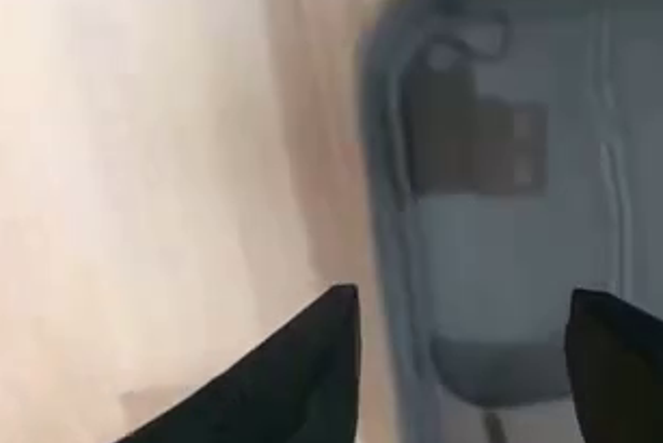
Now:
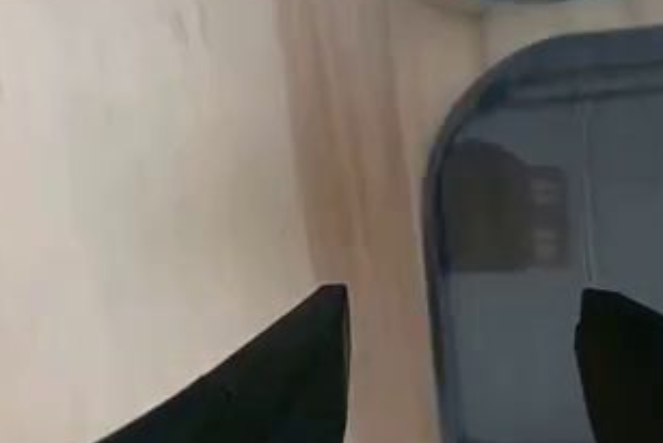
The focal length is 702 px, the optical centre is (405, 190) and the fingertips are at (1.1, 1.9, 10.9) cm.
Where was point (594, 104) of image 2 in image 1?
[551, 13]
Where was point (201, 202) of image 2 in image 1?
[191, 114]
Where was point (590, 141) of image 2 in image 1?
[555, 63]
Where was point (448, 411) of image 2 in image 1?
[421, 312]
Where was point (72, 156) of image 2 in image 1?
[73, 71]
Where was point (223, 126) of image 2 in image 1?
[207, 43]
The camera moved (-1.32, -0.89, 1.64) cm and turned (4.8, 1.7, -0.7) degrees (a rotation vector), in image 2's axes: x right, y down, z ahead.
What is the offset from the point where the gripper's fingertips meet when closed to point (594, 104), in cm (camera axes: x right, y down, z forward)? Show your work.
In image 1: (551, 13)
Lens distortion: small
Without the rotation = (551, 13) rotated by (-4.8, -1.7, 0.7) degrees = (529, 77)
Parallax in x = 529 - 594 = -65 px
Pixels from centre = 529 - 405 = 124 px
Depth = (focal length * move right - pixels from centre * move ahead) / parallax = (702 * (-1.32) - 124 * 1.64) / (-65) = (-926.64 - 203.36) / (-65) = -1130 / (-65) = 17.4 cm
Right of the camera = (x - centre x) * depth / focal length = (594 - 405) * 17.4 / 702 = 4.7 cm
Down from the camera = (y - centre y) * depth / focal length = (104 - 190) * 17.4 / 702 = -2.1 cm
Offset = (right, down, depth) - fingertips = (4.7, -2.1, 17.4) - (1.1, 1.9, 10.9) = (3.6, -4.0, 6.5) cm
Between the fingers? no
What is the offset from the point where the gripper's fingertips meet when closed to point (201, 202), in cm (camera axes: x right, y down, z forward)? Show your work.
In image 1: (191, 114)
Lens distortion: small
Without the rotation = (191, 114) rotated by (-4.8, -1.7, 0.7) degrees = (170, 170)
Parallax in y = 170 - 202 = -32 px
Pixels from centre = 170 - 190 = -20 px
Depth = (focal length * move down - pixels from centre * move ahead) / parallax = (702 * (-0.89) - (-20) * 1.64) / (-32) = (-624.78 - (-32.8)) / (-32) = -591.98 / (-32) = 18.5 cm
Right of the camera = (x - centre x) * depth / focal length = (201 - 405) * 18.5 / 702 = -5.4 cm
Down from the camera = (y - centre y) * depth / focal length = (202 - 190) * 18.5 / 702 = 0.3 cm
Offset = (right, down, depth) - fingertips = (-5.4, 0.3, 18.5) - (1.1, 1.9, 10.9) = (-6.5, -1.6, 7.6) cm
Between the fingers? no
